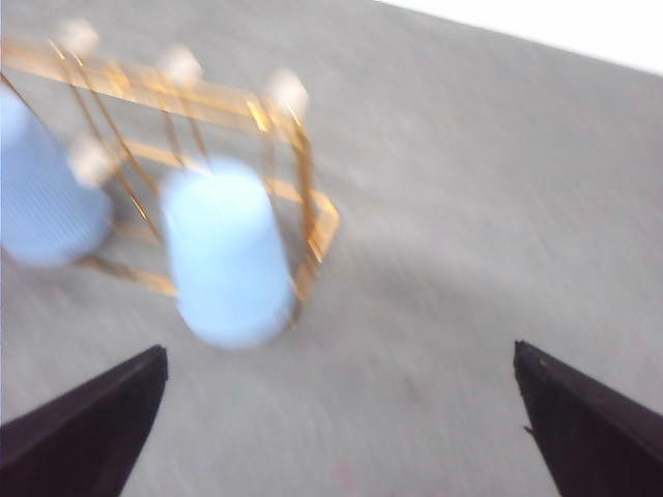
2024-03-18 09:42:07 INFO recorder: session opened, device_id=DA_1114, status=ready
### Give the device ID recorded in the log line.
The device ID is DA_1114.

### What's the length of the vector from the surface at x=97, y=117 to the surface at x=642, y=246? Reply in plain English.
Estimated: 53.6 cm.

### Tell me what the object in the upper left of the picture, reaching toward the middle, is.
It is a gold-coloured metal frame with pale round knobs, holding light blue cup-like objects.

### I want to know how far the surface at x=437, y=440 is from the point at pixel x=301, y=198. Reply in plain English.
Approximately 19.8 cm.

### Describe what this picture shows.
A blurry view of a gold wire frame with pale knobs and two light blue cup-like objects on a grey surface, with dark gripper fingers at the lower corners.

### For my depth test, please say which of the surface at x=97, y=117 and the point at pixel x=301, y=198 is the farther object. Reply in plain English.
The surface at x=97, y=117 is the more distant one.

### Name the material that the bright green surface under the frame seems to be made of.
The surface is grey, not green; its material is unclear.

